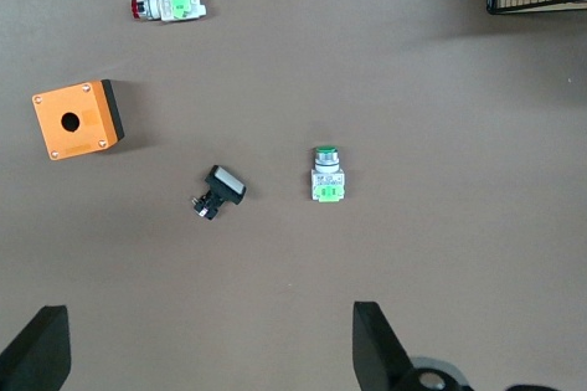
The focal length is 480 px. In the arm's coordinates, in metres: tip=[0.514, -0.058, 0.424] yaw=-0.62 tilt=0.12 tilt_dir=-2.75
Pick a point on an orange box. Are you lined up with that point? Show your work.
Orange box: pixel (80, 116)
Where the gripper would land: (258, 115)
Error right in the picture ≈ -0.195 m
Error up in the picture ≈ 0.011 m
Picture right, in the arm's axes = (cos(yaw), sin(yaw)) = (cos(-0.62), sin(-0.62)) = (0.814, -0.581)
Picture up, in the arm's axes = (-sin(yaw), cos(yaw)) = (0.581, 0.814)
Move = error right × picture right + error up × picture up = -0.195 × (0.814, -0.581) + 0.011 × (0.581, 0.814) = (-0.152, 0.122) m
Target = tip + move = (0.514, -0.058) + (-0.152, 0.122) = (0.362, 0.064) m
Length of the move = √((-0.152)² + 0.122²) = 0.195 m
Lined up (within 0.02 m)? 0.195 ≥ 0.02, so no
